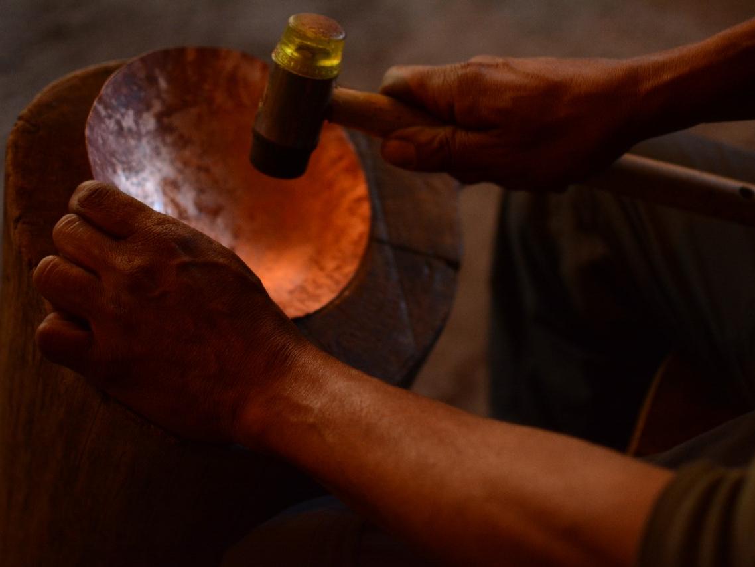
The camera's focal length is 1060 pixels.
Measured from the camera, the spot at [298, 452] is 494 mm away.
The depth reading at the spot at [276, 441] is 501 mm.
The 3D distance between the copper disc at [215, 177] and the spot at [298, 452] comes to 224 mm.
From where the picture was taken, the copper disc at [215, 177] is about 654 mm away.
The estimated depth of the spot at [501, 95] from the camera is 595 mm.
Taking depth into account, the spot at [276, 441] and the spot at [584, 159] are 241 mm apart.
